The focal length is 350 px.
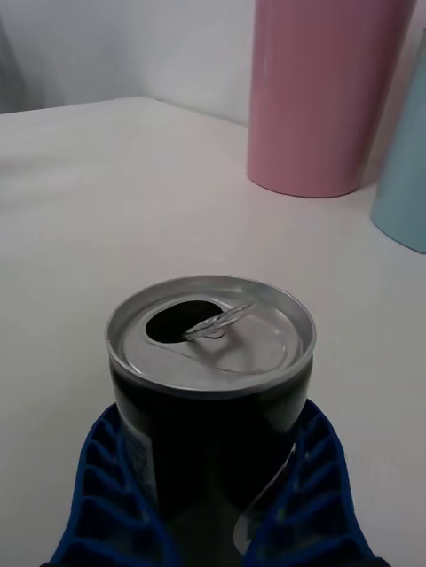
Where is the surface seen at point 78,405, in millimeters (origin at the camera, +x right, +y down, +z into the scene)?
(-72, 66, 191)

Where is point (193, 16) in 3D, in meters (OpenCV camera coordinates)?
(-0.029, -0.511, 0.650)

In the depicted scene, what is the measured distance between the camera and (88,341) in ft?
0.750

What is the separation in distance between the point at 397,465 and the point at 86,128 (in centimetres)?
71.0

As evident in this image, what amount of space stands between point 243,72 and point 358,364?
0.595 meters

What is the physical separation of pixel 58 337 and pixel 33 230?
0.162m

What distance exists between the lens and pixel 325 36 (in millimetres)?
312

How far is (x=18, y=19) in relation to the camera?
4.197 ft

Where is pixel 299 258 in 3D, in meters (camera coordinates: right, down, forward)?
(0.080, -0.025, 0.311)

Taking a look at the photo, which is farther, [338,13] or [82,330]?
[338,13]

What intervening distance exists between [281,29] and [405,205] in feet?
0.663

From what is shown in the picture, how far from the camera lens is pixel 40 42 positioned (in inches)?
47.78

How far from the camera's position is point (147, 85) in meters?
0.846

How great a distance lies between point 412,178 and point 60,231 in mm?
328

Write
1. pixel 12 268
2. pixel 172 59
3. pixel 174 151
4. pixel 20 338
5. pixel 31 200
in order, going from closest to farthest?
pixel 20 338 < pixel 12 268 < pixel 31 200 < pixel 174 151 < pixel 172 59

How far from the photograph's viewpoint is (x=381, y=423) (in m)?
0.184

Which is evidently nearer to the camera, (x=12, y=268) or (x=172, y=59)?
(x=12, y=268)

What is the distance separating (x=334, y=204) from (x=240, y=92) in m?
0.373

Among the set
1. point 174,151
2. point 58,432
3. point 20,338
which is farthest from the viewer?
point 174,151

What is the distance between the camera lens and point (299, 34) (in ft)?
1.043

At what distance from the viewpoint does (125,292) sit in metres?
0.269

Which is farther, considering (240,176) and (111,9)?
(111,9)

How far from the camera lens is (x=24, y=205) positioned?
15.39 inches
